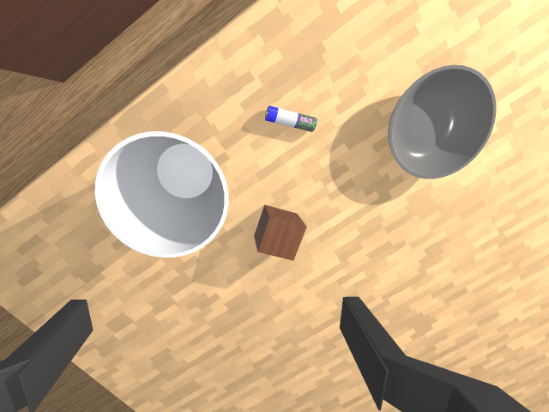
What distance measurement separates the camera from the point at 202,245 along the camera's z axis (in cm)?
19.2

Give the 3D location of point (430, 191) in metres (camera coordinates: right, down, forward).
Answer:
(0.177, -0.016, 0.330)

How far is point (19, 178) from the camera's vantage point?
2.715ft

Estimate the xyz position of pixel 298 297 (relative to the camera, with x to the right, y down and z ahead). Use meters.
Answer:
(0.028, 0.118, 0.347)

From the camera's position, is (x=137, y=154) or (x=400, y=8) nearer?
(x=137, y=154)

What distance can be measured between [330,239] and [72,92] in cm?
93.9

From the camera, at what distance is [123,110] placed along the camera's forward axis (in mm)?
244

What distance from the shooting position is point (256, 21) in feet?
0.80

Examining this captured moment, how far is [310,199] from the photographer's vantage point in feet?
1.01

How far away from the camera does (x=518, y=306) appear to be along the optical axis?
0.41 metres

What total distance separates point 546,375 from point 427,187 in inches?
15.88

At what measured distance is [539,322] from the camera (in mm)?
427

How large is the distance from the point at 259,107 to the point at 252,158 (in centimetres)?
5.1

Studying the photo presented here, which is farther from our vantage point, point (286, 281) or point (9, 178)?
point (9, 178)

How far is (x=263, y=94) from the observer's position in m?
0.26

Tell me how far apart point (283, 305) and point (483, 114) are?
0.974 feet

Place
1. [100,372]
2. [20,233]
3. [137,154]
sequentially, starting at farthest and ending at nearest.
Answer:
1. [100,372]
2. [20,233]
3. [137,154]

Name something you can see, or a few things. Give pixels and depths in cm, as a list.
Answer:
- block [279,233]: 27.0 cm
- bowl [442,122]: 30.1 cm
- cup [161,194]: 25.9 cm
- battery [291,118]: 26.2 cm
